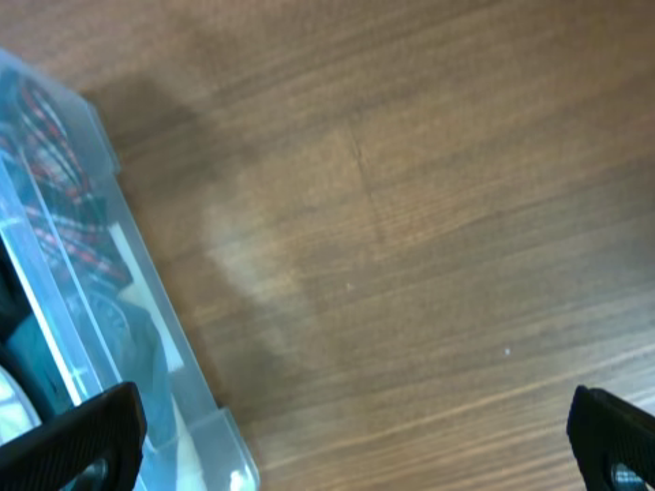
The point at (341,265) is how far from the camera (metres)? about 0.327 metres
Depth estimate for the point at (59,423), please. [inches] about 3.0 inches
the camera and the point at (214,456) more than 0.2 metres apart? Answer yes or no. yes
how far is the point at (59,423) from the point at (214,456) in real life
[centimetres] about 27.8 centimetres
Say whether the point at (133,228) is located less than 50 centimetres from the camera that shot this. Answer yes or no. yes
